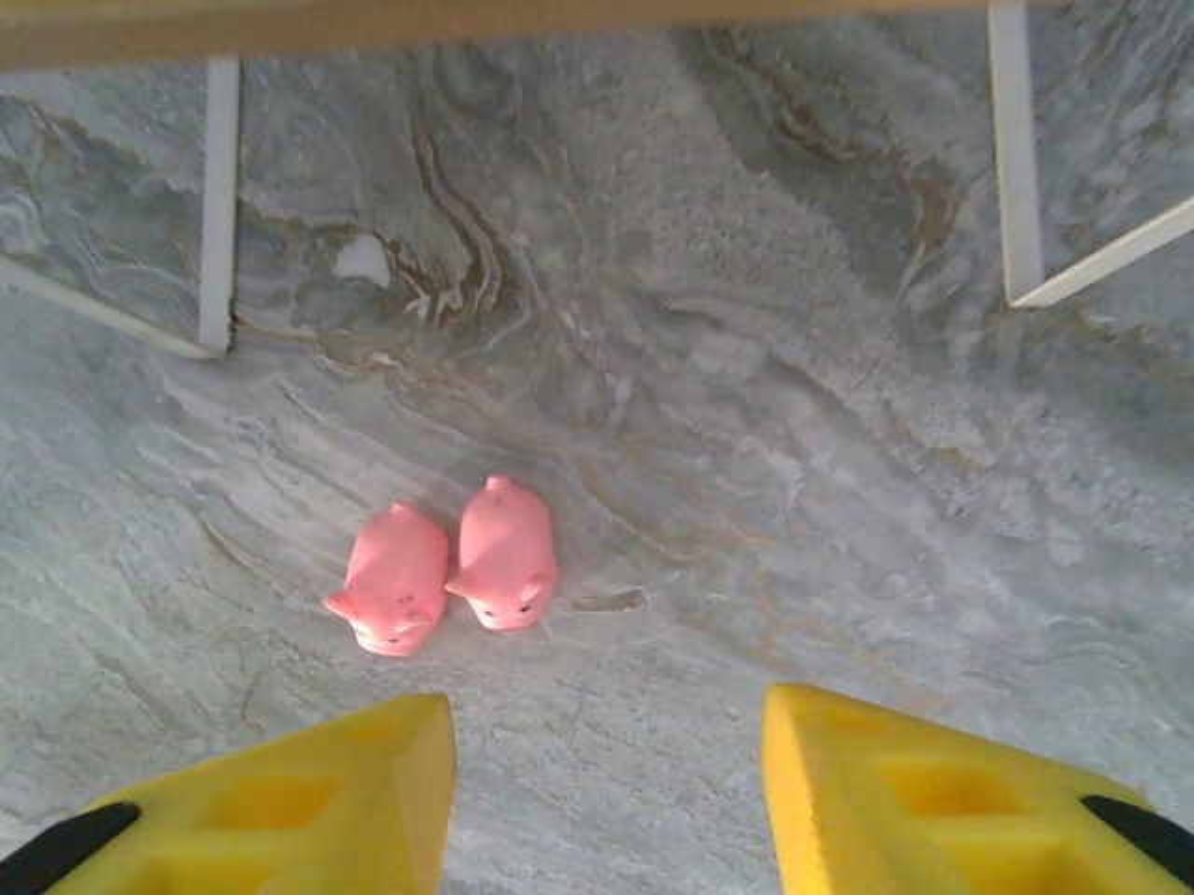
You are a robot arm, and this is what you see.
Between the white shelf leg at 1027,278 and the small pink plastic pig at 392,601, how far is it? In mm, please. Reply in plain English. Answer: 232 millimetres or so.
To pick up the small pink plastic pig at 392,601, how wide is it across? In mm, please. Reply in plain English. Answer: The small pink plastic pig at 392,601: about 33 millimetres.
